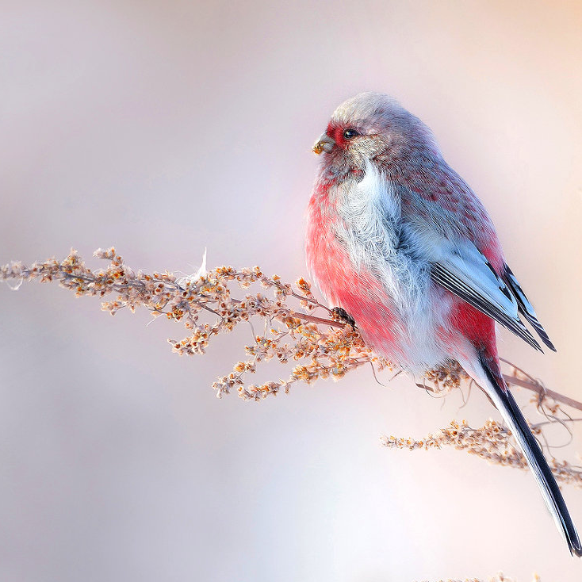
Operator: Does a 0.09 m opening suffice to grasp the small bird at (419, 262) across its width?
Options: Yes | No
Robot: Yes
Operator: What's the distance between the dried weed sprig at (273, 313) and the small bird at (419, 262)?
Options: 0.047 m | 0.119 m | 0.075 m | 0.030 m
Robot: 0.047 m
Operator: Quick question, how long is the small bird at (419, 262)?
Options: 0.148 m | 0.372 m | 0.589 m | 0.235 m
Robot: 0.148 m
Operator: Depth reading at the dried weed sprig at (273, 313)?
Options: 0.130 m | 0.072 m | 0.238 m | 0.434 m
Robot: 0.238 m
